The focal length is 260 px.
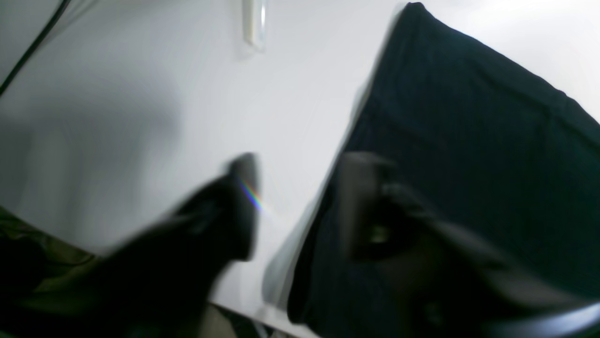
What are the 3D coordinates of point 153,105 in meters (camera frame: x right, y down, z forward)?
(-0.124, -0.054, 0.208)

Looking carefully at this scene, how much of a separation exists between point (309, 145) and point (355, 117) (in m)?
0.051

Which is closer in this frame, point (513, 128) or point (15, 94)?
point (15, 94)

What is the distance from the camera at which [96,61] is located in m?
0.206

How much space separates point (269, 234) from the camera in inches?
8.40

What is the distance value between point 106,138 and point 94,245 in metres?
0.081

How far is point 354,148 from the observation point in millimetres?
231

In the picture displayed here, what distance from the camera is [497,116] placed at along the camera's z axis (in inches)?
10.64

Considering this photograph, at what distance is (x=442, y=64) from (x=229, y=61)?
0.700ft

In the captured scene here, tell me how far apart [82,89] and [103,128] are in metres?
0.037

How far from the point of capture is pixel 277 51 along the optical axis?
233 mm

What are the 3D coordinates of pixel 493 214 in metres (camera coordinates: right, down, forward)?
(0.188, 0.043, 0.252)

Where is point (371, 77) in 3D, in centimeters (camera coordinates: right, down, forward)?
(6.4, -9.1, 24.6)

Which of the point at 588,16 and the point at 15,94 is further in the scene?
the point at 588,16

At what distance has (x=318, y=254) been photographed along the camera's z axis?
213 mm

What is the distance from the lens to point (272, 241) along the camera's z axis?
0.213 m

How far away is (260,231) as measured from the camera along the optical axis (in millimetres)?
212

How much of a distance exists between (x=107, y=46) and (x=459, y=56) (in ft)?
1.101

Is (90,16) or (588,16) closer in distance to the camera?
(90,16)

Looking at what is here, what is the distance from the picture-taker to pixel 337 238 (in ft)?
0.702

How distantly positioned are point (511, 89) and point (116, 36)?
0.394 meters
